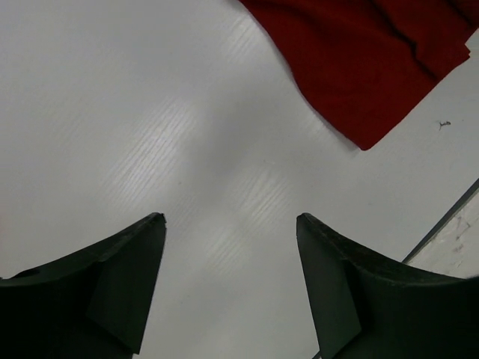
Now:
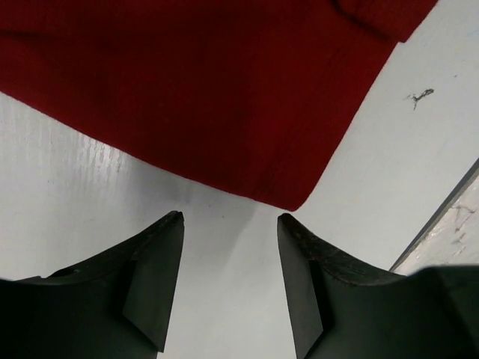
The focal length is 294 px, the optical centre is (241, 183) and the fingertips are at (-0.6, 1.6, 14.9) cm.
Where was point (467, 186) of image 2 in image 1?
[467, 202]
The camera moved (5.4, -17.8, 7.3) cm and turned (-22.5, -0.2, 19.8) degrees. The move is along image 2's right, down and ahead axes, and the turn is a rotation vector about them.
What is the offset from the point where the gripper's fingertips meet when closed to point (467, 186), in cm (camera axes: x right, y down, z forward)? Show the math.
Same point in image 1: (467, 202)
Lens distortion: small
With the camera's turn undone = (467, 202) rotated by (22.5, 0.2, -19.8) degrees = (465, -5)
Shift in y = -5 - 186 = -191 px
Pixels from centre = -5 - 183 = -188 px
Depth = (focal length × move down - pixels from centre × move ahead) / shift = (294 × (-17.8) - (-188) × 7.3) / (-191) = (-5233.2 - (-1372.4)) / (-191) = -3860.8 / (-191) = 20.2 cm
Right of the camera ≈ 15.7 cm
Down from the camera ≈ 0.2 cm
From the fingertips = (right, down, depth) - fingertips = (15.7, 0.2, 20.2) - (-0.6, 1.6, 14.9) = (16.3, -1.4, 5.3) cm
Would the fingertips close on that exact spot? no
